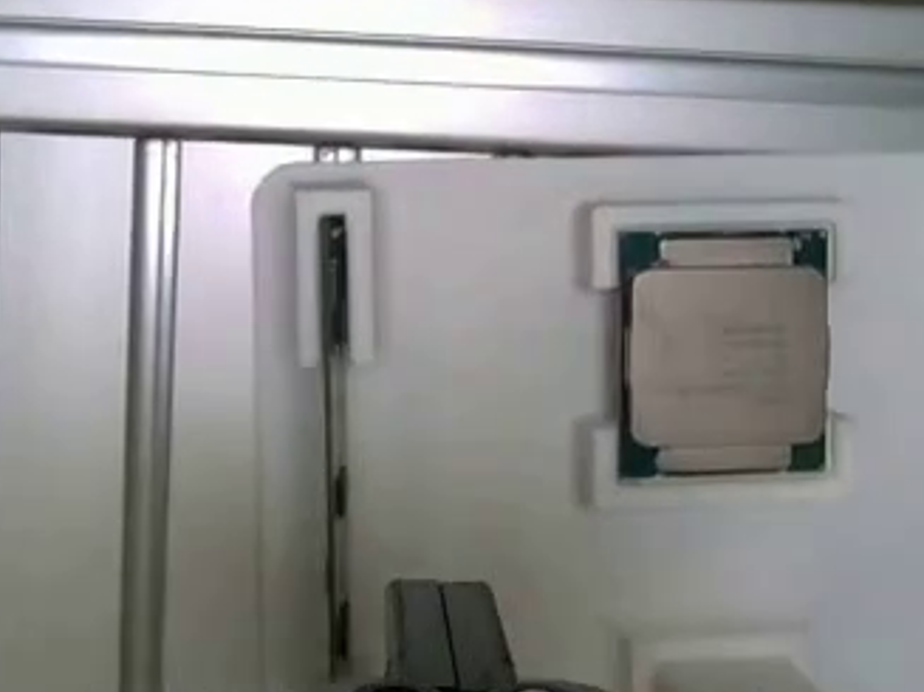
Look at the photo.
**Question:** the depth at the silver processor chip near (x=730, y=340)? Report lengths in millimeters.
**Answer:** The depth is 231 millimeters.

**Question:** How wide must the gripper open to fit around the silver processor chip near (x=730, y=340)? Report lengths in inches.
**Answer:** Around 1.6 inches, I'd say.

